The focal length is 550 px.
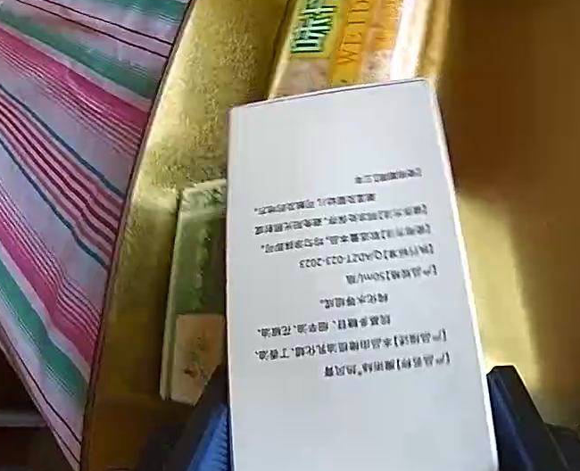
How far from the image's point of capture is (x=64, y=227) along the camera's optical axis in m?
0.25

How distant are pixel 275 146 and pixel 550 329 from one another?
0.285ft

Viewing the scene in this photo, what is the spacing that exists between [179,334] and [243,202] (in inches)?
2.05

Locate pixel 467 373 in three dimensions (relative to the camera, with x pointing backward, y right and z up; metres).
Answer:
(-0.097, 0.033, -0.026)

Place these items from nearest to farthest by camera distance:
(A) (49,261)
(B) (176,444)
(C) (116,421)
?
1. (B) (176,444)
2. (C) (116,421)
3. (A) (49,261)

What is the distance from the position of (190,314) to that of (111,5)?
0.23 meters

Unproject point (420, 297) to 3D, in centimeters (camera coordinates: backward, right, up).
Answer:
(-10.4, 2.5, -1.2)

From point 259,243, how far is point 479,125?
0.09 m

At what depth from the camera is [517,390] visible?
0.327 ft

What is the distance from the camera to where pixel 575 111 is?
14.6 cm

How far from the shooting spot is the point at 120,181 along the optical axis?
24.1 cm

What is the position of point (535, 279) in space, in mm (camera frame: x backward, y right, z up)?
(-140, 67, -13)

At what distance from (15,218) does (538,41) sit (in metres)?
0.27

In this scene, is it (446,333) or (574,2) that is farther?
(574,2)

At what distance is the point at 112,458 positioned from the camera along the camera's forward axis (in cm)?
14.0

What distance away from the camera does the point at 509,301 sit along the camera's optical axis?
142 millimetres

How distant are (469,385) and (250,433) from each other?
4.3 centimetres

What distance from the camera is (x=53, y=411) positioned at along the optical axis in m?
0.22

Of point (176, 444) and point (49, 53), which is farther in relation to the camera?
point (49, 53)

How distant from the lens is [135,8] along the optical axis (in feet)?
0.93

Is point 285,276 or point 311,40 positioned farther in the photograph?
point 311,40

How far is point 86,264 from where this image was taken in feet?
0.78

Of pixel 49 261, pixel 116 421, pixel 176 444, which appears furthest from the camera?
pixel 49 261
